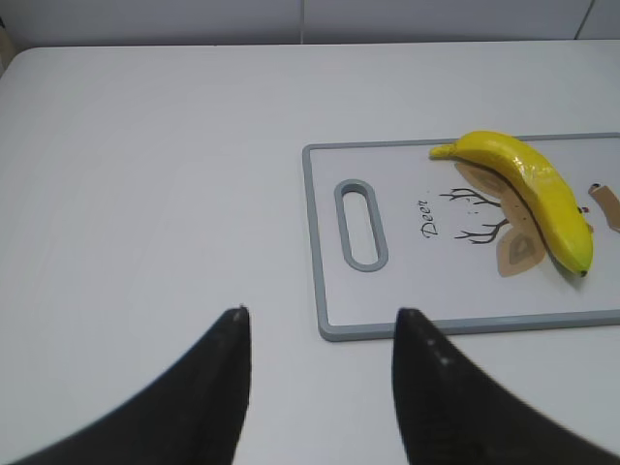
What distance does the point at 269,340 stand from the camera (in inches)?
14.90

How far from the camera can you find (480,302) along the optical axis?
1.302 ft

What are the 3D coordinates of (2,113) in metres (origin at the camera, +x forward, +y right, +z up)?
(0.576, -0.372, 0.126)

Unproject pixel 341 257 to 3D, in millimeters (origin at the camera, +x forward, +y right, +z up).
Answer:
(428, 26, -35)

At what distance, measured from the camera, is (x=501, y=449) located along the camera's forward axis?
0.211ft

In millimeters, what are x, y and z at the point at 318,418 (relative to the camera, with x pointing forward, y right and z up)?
(340, 4, -142)

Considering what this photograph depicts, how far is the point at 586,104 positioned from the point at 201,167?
46.3 cm

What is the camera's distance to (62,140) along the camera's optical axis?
541mm

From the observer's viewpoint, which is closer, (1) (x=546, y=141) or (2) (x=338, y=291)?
(2) (x=338, y=291)

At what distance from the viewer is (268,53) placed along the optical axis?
26.06 inches

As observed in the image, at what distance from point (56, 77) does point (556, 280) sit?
0.63 m

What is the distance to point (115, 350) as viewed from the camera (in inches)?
14.72

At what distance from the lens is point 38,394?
0.35m

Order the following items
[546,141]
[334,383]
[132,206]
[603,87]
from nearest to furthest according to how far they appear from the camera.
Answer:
[334,383], [132,206], [546,141], [603,87]

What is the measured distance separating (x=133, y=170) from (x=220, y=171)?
0.09 metres

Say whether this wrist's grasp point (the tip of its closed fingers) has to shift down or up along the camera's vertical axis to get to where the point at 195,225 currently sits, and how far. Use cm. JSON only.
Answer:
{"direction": "up", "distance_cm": 2.6}

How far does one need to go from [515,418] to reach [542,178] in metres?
0.42

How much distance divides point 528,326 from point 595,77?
401 mm

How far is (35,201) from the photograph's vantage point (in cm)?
47.9

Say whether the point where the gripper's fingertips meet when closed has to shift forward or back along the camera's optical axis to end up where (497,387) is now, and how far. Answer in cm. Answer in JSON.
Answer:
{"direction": "back", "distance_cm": 3.6}

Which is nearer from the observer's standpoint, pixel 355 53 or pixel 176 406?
pixel 176 406

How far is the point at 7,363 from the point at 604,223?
52.7cm

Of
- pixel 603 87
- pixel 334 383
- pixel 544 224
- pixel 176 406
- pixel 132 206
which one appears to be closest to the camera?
pixel 176 406

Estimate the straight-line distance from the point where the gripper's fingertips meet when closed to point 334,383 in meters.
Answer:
0.25

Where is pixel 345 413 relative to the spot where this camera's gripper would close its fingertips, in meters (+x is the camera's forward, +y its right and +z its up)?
(0.222, 0.021, -0.107)

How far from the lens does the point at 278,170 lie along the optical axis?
1.668 feet

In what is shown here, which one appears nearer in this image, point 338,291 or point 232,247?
point 338,291
